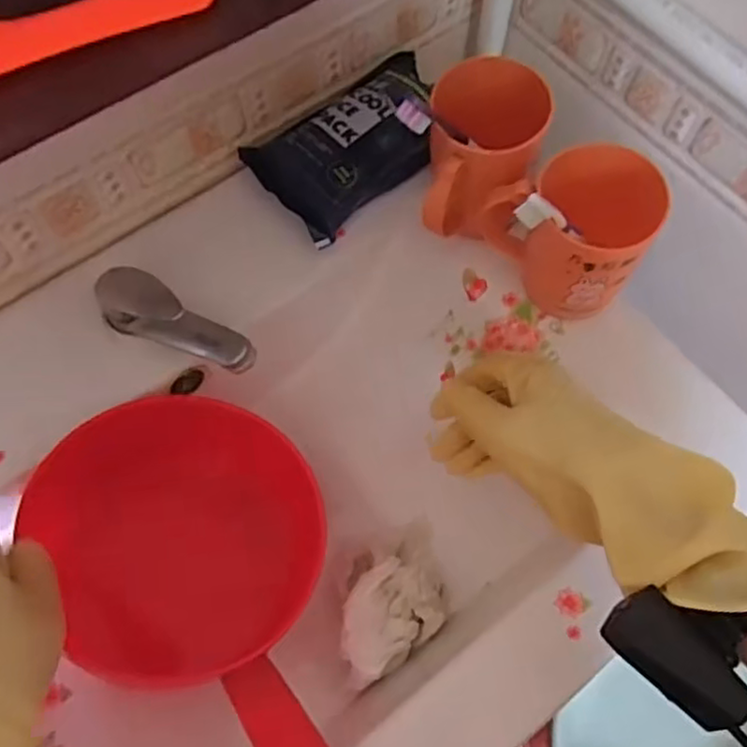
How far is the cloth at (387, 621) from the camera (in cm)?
49.0
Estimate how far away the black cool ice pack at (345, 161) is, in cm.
55.3
